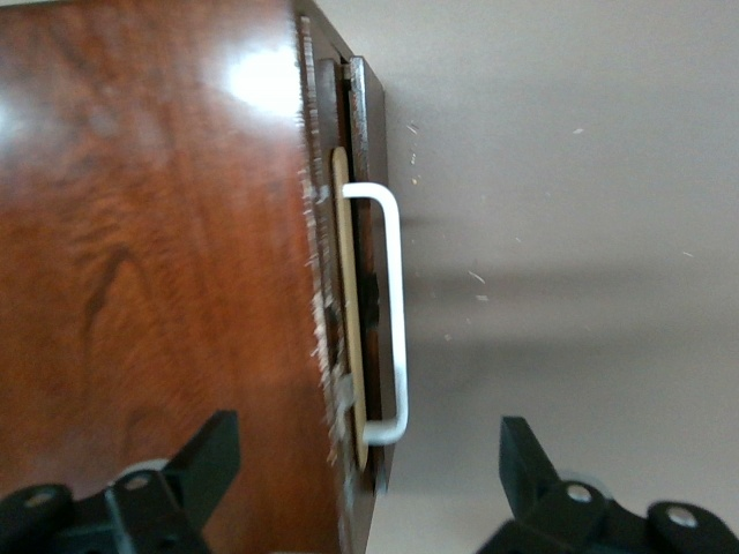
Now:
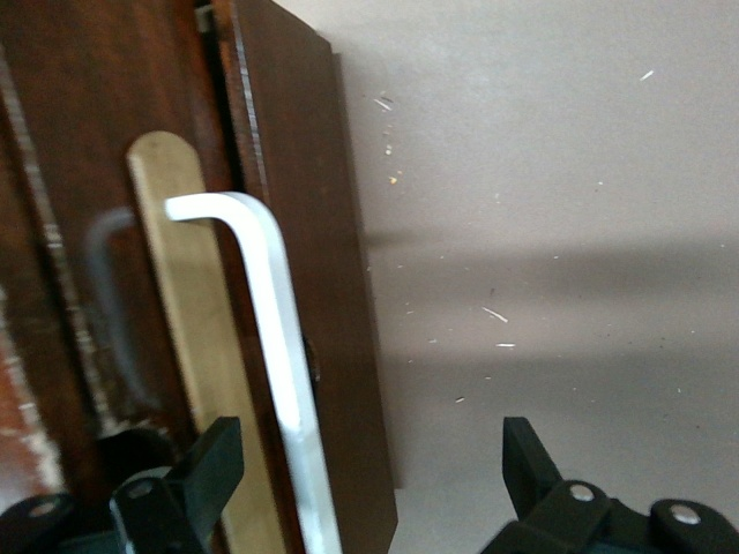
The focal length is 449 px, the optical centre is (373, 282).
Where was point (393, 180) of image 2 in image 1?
[414, 181]
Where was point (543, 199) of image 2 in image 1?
[513, 201]
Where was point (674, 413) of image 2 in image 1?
[584, 343]
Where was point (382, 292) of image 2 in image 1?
hidden
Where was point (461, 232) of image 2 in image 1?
[458, 220]
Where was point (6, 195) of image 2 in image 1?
[315, 178]
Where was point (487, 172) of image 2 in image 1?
[478, 181]
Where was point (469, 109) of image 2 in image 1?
[470, 139]
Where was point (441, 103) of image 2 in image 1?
[452, 133]
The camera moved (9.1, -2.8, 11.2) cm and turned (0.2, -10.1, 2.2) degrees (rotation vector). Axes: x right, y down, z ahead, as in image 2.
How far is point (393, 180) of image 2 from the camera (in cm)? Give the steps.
In image 1: (414, 181)
Lens distortion: small
Corrected for the turn = (414, 181) rotated by (-0.2, 10.1, -2.2) degrees = (492, 176)
Disparity in x = 492 − 393 = 99 px
Pixels from centre = 492 − 373 = 119 px
Depth = (focal length × move right − pixels from centre × move ahead) / disparity = (449 × 9.1 − 119 × 11.2) / 99 = (4085.9 − 1332.8) / 99 = 2753.1 / 99 = 27.8 cm
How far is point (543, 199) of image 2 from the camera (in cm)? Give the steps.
In image 1: (513, 201)
Lens distortion: small
Corrected for the turn = (513, 201) rotated by (-0.2, 10.1, -2.2) degrees = (602, 189)
Disparity in x = 602 − 543 = 59 px
Pixels from centre = 602 − 373 = 229 px
Depth = (focal length × move right − pixels from centre × move ahead) / disparity = (449 × 9.1 − 229 × 11.2) / 59 = (4085.9 − 2564.8) / 59 = 1521.1 / 59 = 25.8 cm
